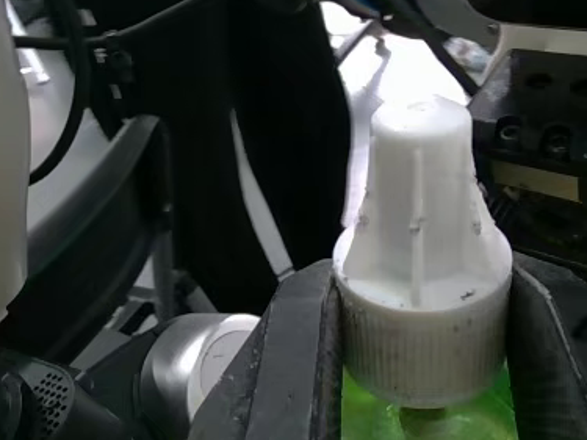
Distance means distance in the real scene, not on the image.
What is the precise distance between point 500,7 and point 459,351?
0.073 m

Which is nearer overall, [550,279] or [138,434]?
[550,279]

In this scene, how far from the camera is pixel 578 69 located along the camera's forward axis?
120 mm

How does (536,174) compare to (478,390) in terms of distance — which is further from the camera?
(536,174)

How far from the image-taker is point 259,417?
0.066m

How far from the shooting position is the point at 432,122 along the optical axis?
0.078m

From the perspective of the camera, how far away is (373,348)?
0.086m

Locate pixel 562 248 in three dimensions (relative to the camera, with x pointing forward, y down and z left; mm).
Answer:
(131, 6, -60)

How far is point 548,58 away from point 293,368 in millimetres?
94

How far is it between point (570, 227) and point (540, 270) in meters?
0.047

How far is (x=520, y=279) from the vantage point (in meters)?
0.086

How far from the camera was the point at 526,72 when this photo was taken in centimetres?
12.7

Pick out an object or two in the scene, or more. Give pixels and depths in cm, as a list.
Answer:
- white screw cap (423, 259): 8.1 cm

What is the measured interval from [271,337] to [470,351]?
29 millimetres

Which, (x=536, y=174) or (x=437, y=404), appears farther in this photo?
(x=536, y=174)

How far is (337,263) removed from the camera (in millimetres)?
90

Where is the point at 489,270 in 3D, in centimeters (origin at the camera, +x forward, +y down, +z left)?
(8.3, 0.7, -2.7)

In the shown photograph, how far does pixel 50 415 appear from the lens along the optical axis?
27.3cm
